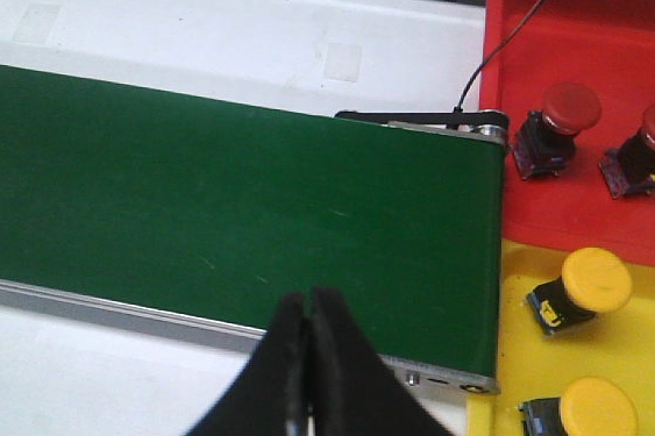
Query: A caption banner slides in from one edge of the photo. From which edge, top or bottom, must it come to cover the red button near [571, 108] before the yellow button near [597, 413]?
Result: top
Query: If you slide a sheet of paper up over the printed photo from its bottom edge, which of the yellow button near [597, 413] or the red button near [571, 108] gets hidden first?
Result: the yellow button
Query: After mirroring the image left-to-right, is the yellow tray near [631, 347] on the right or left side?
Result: left
